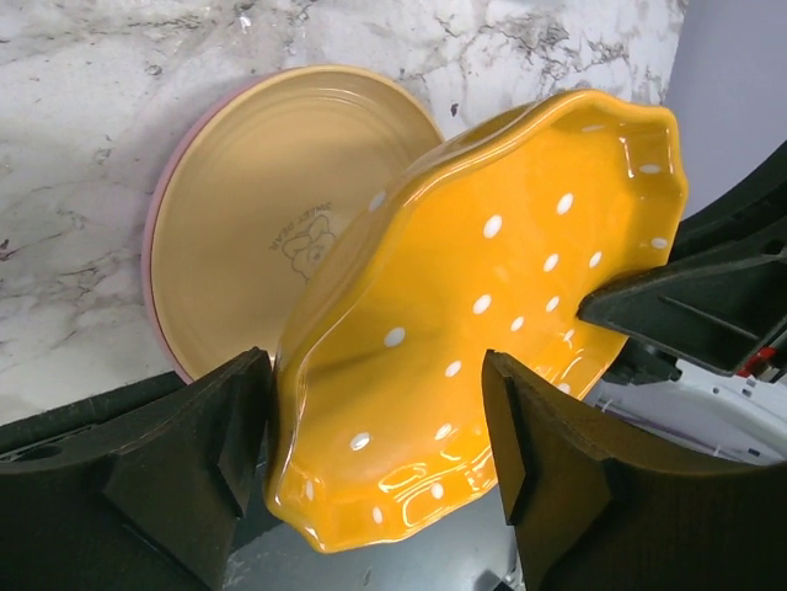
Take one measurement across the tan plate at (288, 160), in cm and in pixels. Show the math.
Physical size: about 16.3 cm
Edge pixels: (160, 331), (368, 72)
Size in pixels = sqrt((368 - 160)^2 + (331 - 72)^2) = 332 px
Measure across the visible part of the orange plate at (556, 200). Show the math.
Physical size: about 17.1 cm
Edge pixels: (290, 523), (637, 106)
Size in pixels = sqrt((637 - 290)^2 + (523 - 106)^2) = 542 px
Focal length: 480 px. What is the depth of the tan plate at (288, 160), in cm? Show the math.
Depth = focal length * physical size / size in pixels = 480 * 16.3 / 332 = 23.6 cm
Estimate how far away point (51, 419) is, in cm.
22.7
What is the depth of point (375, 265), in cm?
11.1
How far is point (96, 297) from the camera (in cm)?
22.5
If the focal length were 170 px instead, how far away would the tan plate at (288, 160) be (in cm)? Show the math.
Depth = focal length * physical size / size in pixels = 170 * 16.3 / 332 = 8.3 cm
